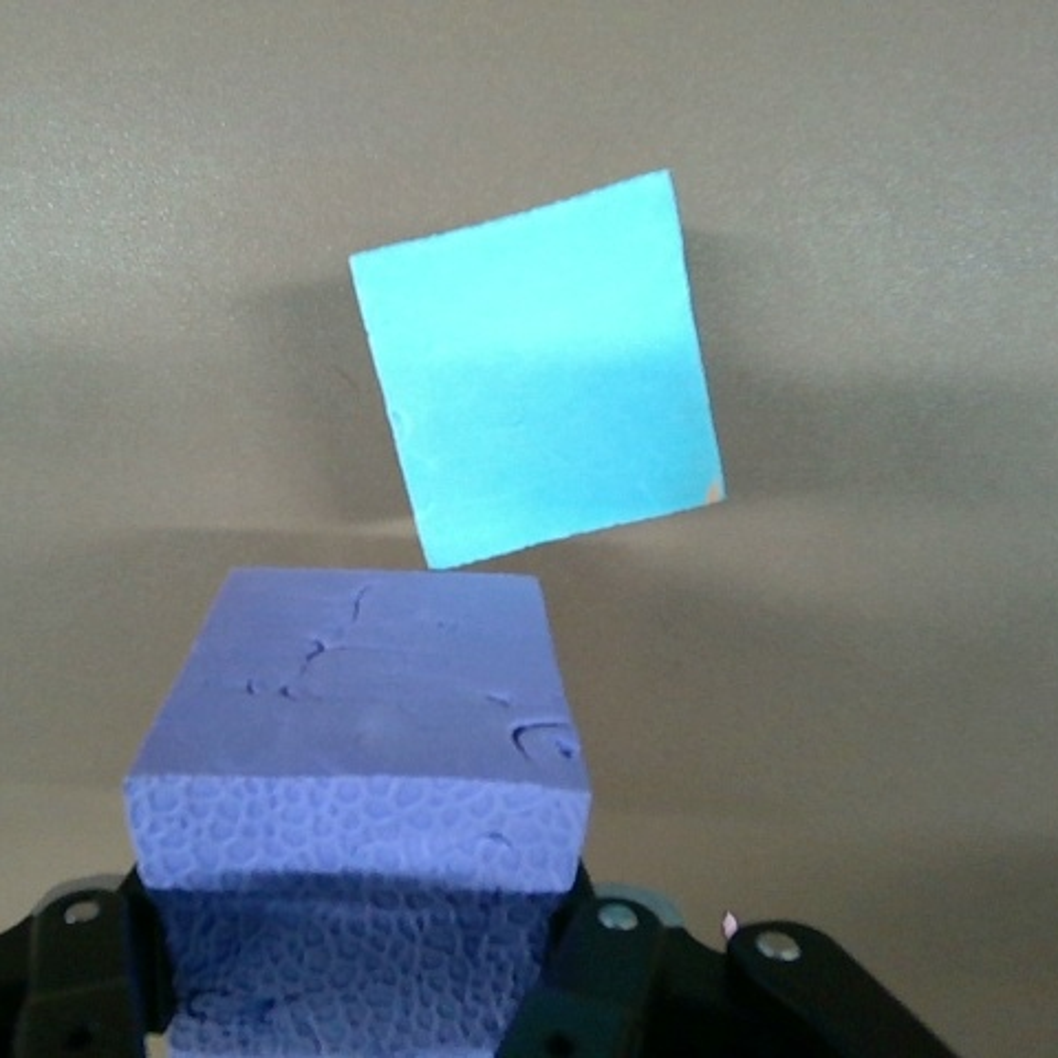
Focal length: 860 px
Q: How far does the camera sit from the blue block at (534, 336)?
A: 15.5cm
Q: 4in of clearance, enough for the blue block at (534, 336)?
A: yes
